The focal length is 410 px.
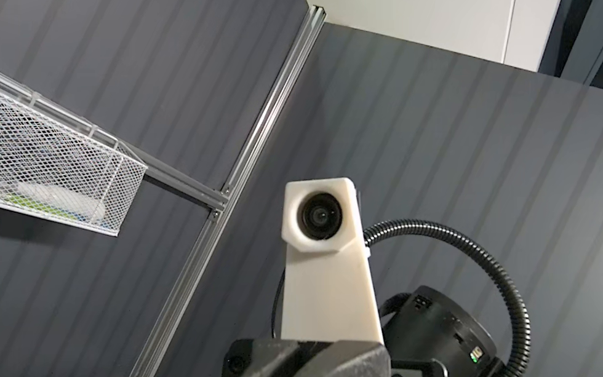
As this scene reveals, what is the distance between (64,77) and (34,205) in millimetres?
193

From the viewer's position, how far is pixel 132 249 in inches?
31.10

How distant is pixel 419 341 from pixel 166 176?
25.23 inches

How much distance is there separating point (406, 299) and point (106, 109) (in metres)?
0.546

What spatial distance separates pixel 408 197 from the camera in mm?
869

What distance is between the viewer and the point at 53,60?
1.748ft

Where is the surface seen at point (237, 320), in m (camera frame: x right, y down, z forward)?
(-0.150, 0.285, 0.923)

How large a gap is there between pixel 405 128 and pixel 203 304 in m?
0.588

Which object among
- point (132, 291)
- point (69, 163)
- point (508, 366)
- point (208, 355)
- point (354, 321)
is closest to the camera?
point (354, 321)

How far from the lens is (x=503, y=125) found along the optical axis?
846mm

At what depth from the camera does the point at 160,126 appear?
0.737 meters

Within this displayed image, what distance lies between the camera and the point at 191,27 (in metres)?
0.721

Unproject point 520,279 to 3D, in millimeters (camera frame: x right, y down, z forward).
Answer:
(385, 155, 778)

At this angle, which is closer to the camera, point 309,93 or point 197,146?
point 197,146

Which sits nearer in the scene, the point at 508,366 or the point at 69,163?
the point at 508,366

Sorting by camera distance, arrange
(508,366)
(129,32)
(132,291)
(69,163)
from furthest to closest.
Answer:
(132,291) → (129,32) → (69,163) → (508,366)

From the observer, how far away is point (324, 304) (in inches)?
6.95

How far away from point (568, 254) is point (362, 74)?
514 millimetres

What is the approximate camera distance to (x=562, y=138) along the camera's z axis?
2.660ft

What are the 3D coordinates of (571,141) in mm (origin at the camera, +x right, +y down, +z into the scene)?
(478, -75, 804)

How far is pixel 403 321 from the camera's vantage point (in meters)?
0.256

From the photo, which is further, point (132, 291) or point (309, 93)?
point (309, 93)

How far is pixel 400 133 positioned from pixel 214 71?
402 millimetres
